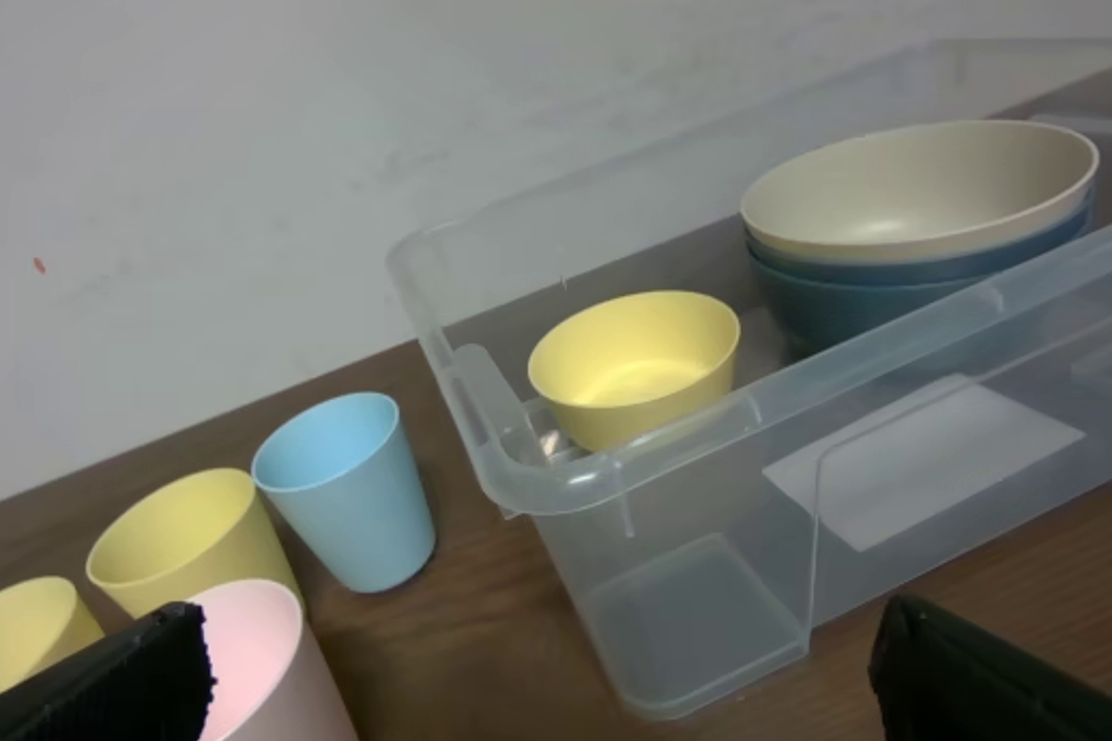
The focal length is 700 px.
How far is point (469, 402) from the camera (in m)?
0.224
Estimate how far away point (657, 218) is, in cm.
44.2
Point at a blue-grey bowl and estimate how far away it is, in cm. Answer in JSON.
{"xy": [814, 267], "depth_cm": 34.4}
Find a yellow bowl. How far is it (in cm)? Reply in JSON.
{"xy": [630, 366], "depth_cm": 44.7}
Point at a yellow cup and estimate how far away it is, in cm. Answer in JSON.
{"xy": [28, 626], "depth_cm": 30.7}
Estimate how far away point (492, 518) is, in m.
0.388
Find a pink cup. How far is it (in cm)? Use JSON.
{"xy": [280, 729], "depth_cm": 21.9}
